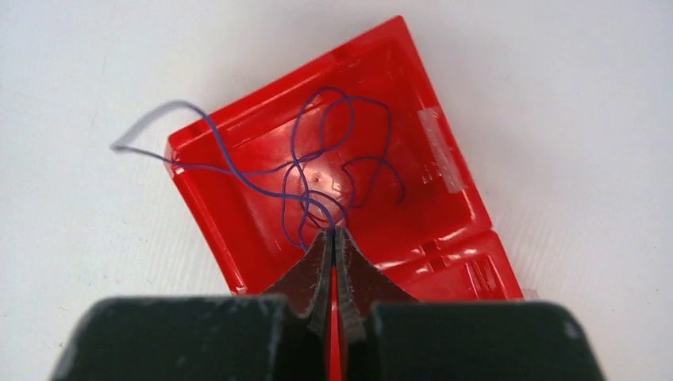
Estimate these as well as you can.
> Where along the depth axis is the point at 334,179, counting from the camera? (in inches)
10.2 inches
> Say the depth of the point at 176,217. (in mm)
284 millimeters
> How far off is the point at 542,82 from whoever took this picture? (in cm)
23.8 centimeters
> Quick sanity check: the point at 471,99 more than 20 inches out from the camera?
no
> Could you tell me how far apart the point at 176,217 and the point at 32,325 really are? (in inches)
7.2 inches
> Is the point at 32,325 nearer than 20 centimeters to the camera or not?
no
